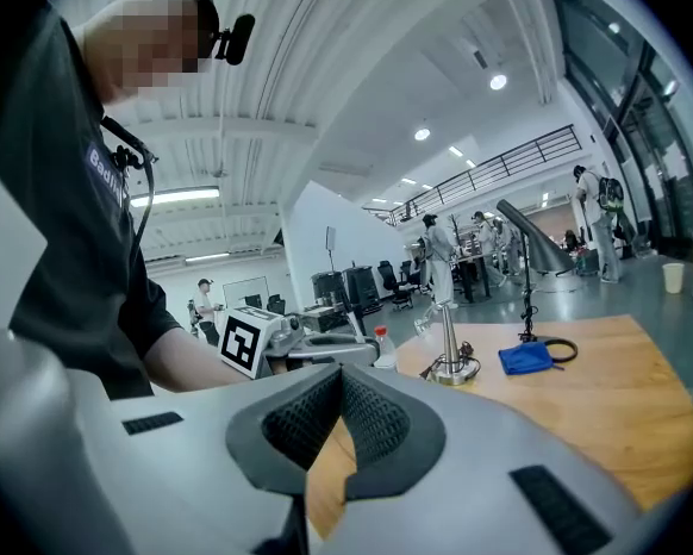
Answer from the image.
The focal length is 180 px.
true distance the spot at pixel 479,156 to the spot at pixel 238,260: 25 feet.
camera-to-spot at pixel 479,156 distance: 14 feet.
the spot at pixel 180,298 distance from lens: 12 feet.
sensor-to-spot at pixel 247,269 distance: 14 feet.
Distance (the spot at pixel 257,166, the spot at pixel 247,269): 10 feet.
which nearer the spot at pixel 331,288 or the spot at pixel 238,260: The spot at pixel 331,288.
